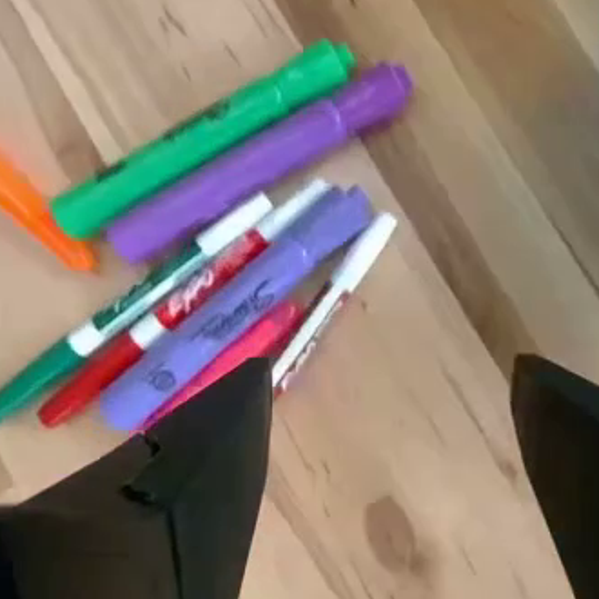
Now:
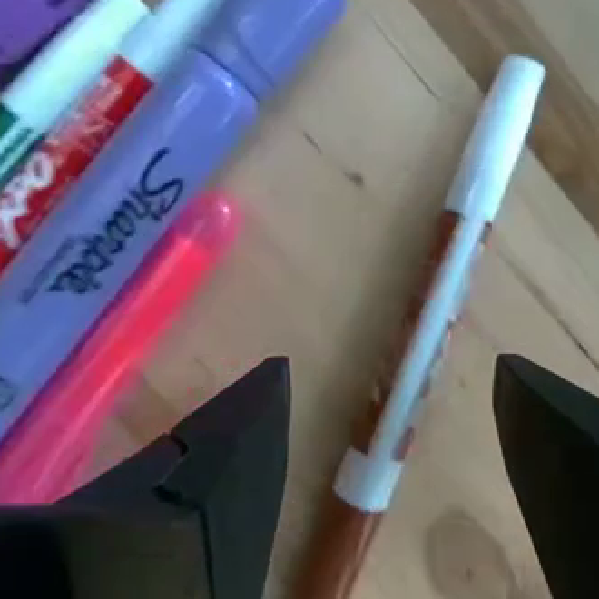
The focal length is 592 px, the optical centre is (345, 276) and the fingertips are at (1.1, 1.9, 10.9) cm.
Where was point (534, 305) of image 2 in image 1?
[450, 392]
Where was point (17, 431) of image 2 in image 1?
[170, 402]
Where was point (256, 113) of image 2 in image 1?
[315, 268]
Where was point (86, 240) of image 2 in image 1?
[223, 316]
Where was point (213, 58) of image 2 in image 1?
[297, 240]
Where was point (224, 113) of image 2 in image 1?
[299, 267]
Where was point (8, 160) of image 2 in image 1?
[192, 269]
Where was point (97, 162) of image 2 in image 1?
[234, 279]
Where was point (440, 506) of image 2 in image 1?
[379, 491]
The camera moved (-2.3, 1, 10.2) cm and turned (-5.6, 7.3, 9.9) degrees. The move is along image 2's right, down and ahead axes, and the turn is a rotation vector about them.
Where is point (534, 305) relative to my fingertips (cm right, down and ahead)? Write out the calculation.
Match in image 1: (450, 392)
Lens distortion: small
Corrected for the turn = (450, 392) rotated by (5.6, -7.3, -9.9) degrees = (386, 319)
Parallax in x = 386 − 534 = -148 px
Pixels from centre = 386 − 345 = 41 px
Depth = (focal length × move right − pixels from centre × move ahead) / parallax = (592 × (-2.3) − 41 × 10.2) / (-148) = (-1361.6 − 418.2) / (-148) = -1779.8 / (-148) = 12.0 cm
Right of the camera = (x − centre x) × depth / focal length = (534 − 345) × 12.0 / 592 = 3.8 cm
Down from the camera = (y − centre y) × depth / focal length = (305 − 276) × 12.0 / 592 = 0.6 cm
Offset = (right, down, depth) − fingertips = (3.8, 0.6, 12.0) − (1.1, 1.9, 10.9) = (2.7, -1.3, 1.1) cm
Between the fingers? maybe
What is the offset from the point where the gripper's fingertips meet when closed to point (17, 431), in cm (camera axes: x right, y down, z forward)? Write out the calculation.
Match in image 1: (170, 402)
Lens distortion: small
Corrected for the turn = (170, 402) rotated by (5.6, -7.3, -9.9) degrees = (109, 382)
Parallax in x = 109 − 17 = 92 px
Pixels from centre = 109 − 345 = -236 px
Depth = (focal length × move right − pixels from centre × move ahead) / parallax = (592 × (-2.3) − (-236) × 10.2) / 92 = (-1361.6 − (-2407.2)) / 92 = 1045.6 / 92 = 11.4 cm
Right of the camera = (x − centre x) × depth / focal length = (17 − 345) × 11.4 / 592 = -6.3 cm
Down from the camera = (y − centre y) × depth / focal length = (431 − 276) × 11.4 / 592 = 3.0 cm
Offset = (right, down, depth) − fingertips = (-6.3, 3.0, 11.4) − (1.1, 1.9, 10.9) = (-7.4, 1.1, 0.5) cm
Between the fingers? no
